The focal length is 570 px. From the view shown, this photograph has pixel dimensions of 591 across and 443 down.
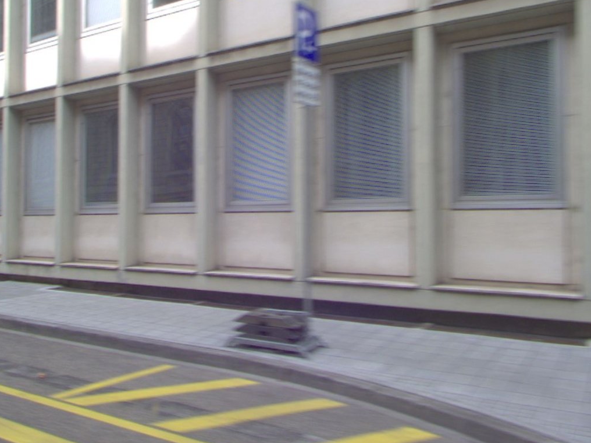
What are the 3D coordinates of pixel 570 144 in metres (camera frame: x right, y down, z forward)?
(3.42, -0.93, 7.52)

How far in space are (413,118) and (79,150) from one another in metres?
7.29

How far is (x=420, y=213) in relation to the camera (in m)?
8.04

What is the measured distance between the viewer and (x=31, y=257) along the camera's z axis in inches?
503

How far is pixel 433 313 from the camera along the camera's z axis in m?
8.16

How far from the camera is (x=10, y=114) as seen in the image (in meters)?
12.7

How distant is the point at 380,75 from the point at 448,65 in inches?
50.4

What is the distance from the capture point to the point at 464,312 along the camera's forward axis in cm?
776

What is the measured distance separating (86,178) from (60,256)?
5.54 ft

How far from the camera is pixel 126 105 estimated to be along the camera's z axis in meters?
10.8

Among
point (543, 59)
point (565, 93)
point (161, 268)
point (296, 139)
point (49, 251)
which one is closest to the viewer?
point (565, 93)

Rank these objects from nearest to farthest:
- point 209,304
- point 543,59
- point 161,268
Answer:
point 543,59 → point 209,304 → point 161,268

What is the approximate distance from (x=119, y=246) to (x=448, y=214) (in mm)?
6303

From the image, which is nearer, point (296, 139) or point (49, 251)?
point (296, 139)

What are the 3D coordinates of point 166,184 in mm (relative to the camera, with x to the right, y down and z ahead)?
(-2696, -750, 11673)

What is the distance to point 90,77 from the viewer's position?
38.8 feet

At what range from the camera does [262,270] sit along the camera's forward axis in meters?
9.66

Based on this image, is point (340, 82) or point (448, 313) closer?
point (448, 313)

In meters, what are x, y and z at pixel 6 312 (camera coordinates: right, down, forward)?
(-4.70, 1.43, 8.90)

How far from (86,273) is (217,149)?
3.86 m

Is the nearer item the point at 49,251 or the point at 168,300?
the point at 168,300

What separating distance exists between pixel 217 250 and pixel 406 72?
429cm

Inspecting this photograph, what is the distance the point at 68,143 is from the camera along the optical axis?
11861 millimetres
